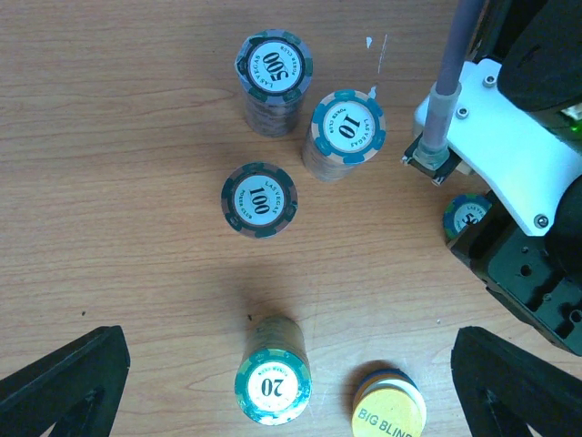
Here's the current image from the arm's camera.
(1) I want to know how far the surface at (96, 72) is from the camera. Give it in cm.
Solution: 24.7
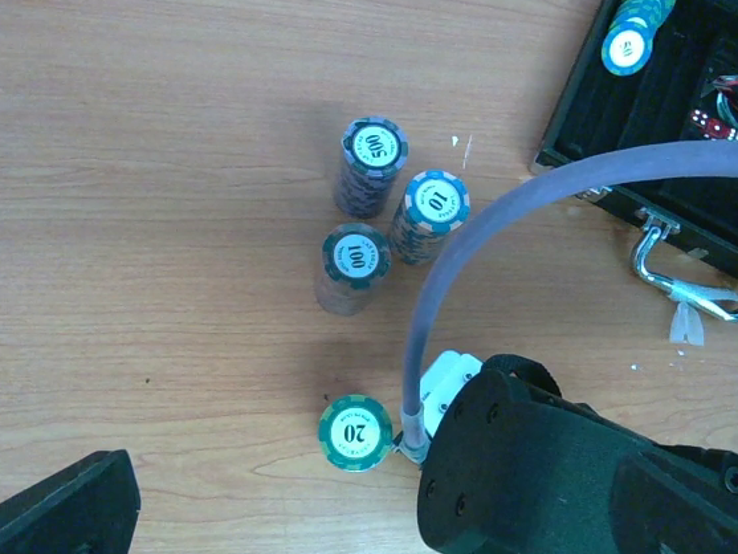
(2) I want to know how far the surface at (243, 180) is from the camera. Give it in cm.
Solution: 37.1
